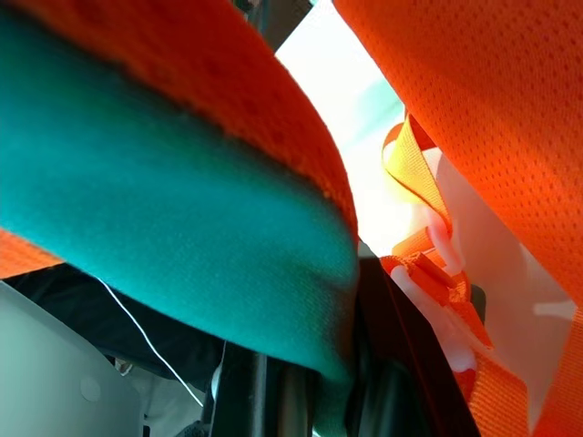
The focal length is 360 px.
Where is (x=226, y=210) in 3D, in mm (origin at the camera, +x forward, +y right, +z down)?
(52, -9, -1)

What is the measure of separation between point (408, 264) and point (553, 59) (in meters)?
0.07

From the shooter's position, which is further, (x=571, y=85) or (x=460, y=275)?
(x=460, y=275)

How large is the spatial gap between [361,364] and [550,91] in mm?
72

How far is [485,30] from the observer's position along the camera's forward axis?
80 mm

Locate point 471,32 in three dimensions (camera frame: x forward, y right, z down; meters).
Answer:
(0.082, 0.043, -0.043)

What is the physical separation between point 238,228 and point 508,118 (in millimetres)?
76

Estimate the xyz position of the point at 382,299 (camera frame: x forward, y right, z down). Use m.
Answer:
(0.067, 0.018, 0.015)

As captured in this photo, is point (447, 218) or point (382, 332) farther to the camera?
point (447, 218)

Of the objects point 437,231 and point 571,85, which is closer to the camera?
point 571,85

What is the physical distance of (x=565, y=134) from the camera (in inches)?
3.18

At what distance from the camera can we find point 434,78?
0.10 meters

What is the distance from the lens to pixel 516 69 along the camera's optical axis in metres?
0.08

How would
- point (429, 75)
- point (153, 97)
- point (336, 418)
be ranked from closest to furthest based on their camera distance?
point (153, 97)
point (336, 418)
point (429, 75)

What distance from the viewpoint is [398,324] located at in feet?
0.21

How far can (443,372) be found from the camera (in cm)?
6.0

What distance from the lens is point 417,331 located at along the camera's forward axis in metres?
0.06

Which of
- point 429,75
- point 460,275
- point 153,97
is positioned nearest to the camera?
point 153,97

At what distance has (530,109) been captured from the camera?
0.272ft

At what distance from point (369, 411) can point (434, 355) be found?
15mm

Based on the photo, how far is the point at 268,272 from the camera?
0.181 ft

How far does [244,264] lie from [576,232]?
8.6cm
